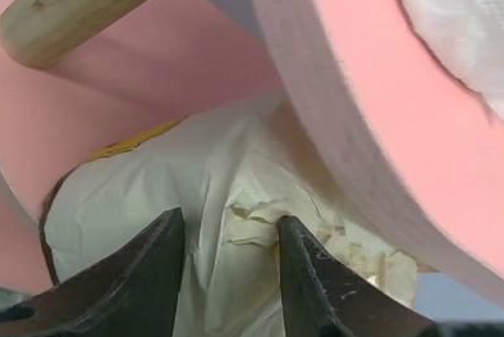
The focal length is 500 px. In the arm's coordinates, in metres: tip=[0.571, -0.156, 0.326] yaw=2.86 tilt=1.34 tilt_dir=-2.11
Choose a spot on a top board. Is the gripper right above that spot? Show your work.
Top board: at (457, 149)
Where the gripper would land: (230, 224)
Gap right in the image: about 0.024 m
Gap up in the image: about 0.016 m
Image right, in the arm's axes = (cos(yaw), sin(yaw)) = (cos(2.86), sin(2.86)) = (-0.961, 0.278)
Image up, in the arm's axes = (-sin(yaw), cos(yaw)) = (-0.278, -0.961)
Move = gap right * image right + gap up * image up = 0.024 * (-0.961, 0.278) + 0.016 * (-0.278, -0.961) = (-0.028, -0.009) m
Goal = tip + move = (0.571, -0.156) + (-0.028, -0.009) = (0.543, -0.165) m
Length of the move = sqrt((-0.028)^2 + (-0.009)^2) = 0.029 m
Lined up (within 0.02 m)? 0.029 >= 0.02, so no
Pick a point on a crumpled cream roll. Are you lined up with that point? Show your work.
Crumpled cream roll: at (118, 192)
Where the gripper would land: (230, 224)
Gap right in the image: about -0.007 m
Gap up in the image: about 0.019 m
Image right, in the arm's axes = (cos(yaw), sin(yaw)) = (cos(2.86), sin(2.86)) = (-0.961, 0.278)
Image up, in the arm's axes = (-sin(yaw), cos(yaw)) = (-0.278, -0.961)
Move = gap right * image right + gap up * image up = -0.007 * (-0.961, 0.278) + 0.019 * (-0.278, -0.961) = (0.001, -0.020) m
Goal = tip + move = (0.571, -0.156) + (0.001, -0.020) = (0.572, -0.176) m
Length of the move = sqrt(0.001^2 + (-0.020)^2) = 0.02002 m
Lined up (within 0.02 m)? 0.02002 >= 0.02, so no
